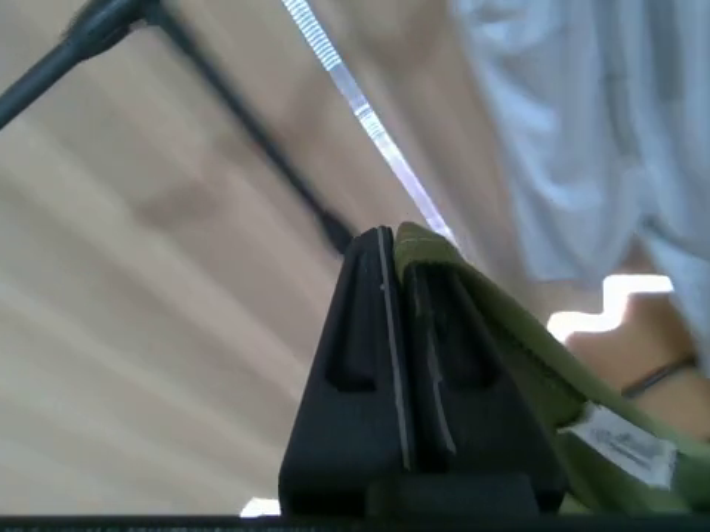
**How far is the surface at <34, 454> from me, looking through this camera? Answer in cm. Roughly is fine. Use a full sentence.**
From the viewpoint of this photo, the surface at <34, 454> is 95 cm away.

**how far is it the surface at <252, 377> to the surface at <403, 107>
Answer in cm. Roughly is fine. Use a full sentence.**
The distance separating the surface at <252, 377> and the surface at <403, 107> is roughly 59 cm.

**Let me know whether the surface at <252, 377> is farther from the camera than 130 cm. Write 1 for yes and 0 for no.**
0

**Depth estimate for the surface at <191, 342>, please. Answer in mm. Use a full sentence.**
The range from the camera to the surface at <191, 342> is 871 mm.

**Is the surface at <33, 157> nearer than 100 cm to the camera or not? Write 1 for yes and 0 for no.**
1

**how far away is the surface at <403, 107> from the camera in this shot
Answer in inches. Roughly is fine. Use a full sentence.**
The depth of the surface at <403, 107> is 28 in.

